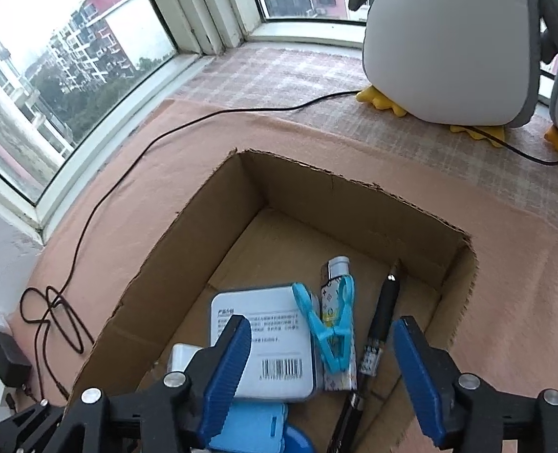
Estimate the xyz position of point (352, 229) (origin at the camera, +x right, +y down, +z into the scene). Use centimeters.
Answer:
(4.8, 0.2, 19.3)

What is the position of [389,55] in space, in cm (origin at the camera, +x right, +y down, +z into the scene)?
(9.1, -15.2, 22.1)

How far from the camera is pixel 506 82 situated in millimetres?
173

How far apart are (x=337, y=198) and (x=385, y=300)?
0.07 metres

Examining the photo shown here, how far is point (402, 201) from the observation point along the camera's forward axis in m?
0.14

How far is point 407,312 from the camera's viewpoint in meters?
0.17

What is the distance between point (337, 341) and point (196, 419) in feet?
0.33

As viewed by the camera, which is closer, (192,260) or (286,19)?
(192,260)

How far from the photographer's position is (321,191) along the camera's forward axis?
7.33 inches

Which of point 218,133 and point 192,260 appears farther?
point 218,133

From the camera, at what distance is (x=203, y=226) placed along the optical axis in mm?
208

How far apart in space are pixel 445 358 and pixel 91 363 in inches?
8.09

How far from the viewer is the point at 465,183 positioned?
21.0 cm

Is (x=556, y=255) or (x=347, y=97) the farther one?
(x=347, y=97)

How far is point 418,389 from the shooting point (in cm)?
7.2

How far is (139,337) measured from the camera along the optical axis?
191 mm

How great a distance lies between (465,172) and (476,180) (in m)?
0.01
